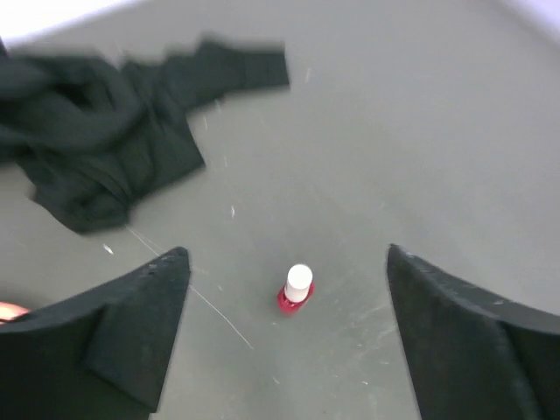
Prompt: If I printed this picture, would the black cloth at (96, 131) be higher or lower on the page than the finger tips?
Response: higher

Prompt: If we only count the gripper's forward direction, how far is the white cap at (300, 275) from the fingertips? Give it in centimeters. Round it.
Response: about 2 centimeters

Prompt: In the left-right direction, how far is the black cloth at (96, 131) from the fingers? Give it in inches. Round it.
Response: 6 inches to the left

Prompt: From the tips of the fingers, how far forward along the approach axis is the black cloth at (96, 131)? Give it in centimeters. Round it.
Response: about 14 centimeters

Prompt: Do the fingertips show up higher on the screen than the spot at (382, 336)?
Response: yes

